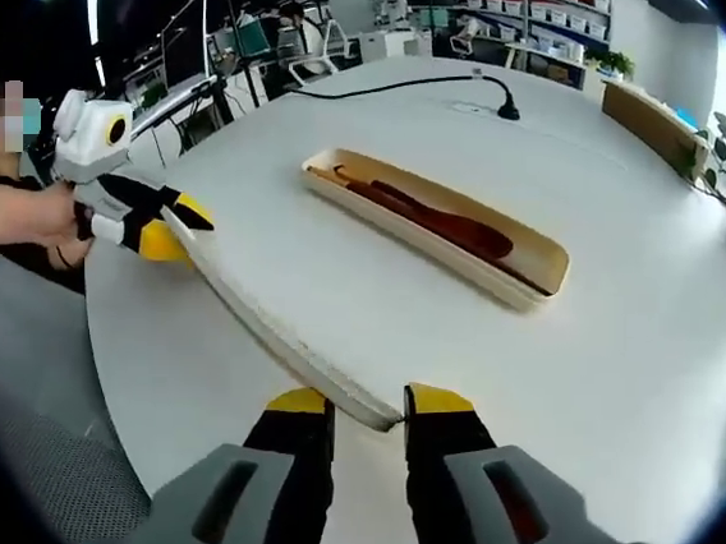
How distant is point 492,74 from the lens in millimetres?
539

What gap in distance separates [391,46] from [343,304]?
3.983 meters

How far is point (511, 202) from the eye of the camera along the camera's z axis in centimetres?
21.0

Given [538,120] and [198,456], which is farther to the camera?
[538,120]

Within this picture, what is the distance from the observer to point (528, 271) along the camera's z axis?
0.478ft

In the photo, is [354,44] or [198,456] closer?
[198,456]

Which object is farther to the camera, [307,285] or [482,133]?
[482,133]

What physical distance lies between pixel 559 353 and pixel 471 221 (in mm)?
112

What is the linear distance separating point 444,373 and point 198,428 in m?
0.157

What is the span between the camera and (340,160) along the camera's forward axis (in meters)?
0.256

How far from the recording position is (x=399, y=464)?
0.110 metres

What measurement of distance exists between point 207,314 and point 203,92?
58.0 cm

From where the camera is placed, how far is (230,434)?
0.127 metres

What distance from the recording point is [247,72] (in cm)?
138.2

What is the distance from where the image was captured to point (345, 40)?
271.3 cm

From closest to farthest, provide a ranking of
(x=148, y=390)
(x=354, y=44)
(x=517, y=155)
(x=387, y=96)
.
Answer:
(x=148, y=390), (x=517, y=155), (x=387, y=96), (x=354, y=44)

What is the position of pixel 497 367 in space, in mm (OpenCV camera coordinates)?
(76, 54, 133)

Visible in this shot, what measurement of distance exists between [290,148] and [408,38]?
4.214 metres

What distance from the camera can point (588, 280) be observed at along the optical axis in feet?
0.497

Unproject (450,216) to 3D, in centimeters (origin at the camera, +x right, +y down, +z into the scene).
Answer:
(6.6, -4.2, 19.4)

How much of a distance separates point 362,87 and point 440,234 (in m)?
0.497

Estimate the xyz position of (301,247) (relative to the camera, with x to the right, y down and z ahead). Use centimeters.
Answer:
(-4.9, -2.0, 21.1)

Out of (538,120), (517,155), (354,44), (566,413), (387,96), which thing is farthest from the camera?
(354,44)
